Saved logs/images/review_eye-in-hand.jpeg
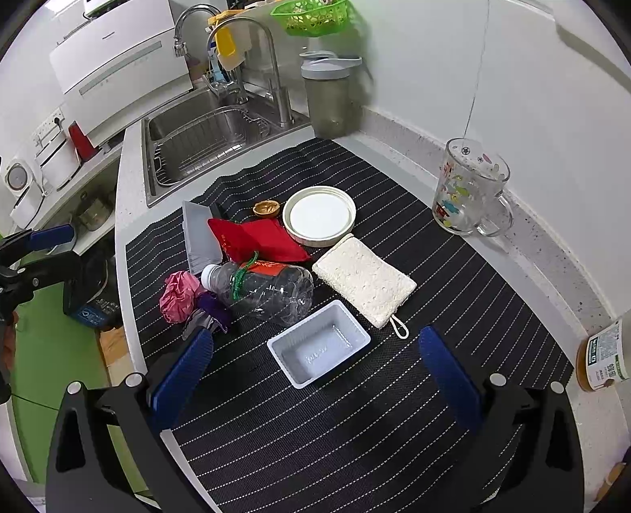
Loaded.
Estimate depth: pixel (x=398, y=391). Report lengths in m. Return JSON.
{"answer_m": 0.21}
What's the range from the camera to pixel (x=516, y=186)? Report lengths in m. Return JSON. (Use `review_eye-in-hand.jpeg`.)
{"answer_m": 0.25}
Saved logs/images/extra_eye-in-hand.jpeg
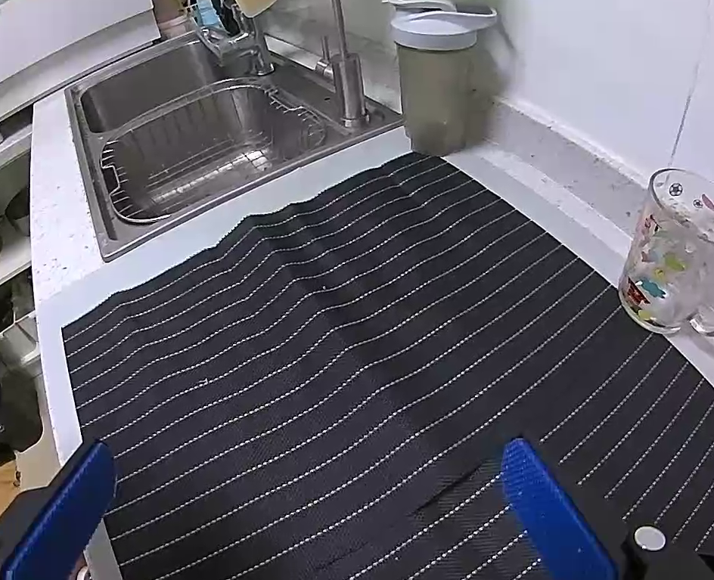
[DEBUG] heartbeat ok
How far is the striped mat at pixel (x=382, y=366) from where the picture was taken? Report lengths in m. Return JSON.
{"answer_m": 0.33}
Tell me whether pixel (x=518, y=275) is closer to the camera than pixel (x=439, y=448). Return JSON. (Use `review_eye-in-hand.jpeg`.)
{"answer": false}
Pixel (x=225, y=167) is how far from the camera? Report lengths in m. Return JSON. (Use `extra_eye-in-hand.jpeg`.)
{"answer_m": 0.78}
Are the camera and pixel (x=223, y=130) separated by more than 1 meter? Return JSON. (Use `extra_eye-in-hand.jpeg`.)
{"answer": false}
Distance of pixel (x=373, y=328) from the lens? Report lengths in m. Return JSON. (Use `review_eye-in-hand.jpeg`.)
{"answer_m": 0.25}
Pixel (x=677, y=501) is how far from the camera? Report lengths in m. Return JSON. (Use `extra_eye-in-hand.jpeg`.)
{"answer_m": 0.24}
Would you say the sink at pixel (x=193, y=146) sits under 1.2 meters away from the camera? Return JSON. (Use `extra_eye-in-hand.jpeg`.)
{"answer": true}
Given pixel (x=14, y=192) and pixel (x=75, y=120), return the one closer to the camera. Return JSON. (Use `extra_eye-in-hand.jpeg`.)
{"answer": "pixel (x=75, y=120)"}
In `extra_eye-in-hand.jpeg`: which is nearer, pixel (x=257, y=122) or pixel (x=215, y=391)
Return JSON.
{"answer": "pixel (x=215, y=391)"}
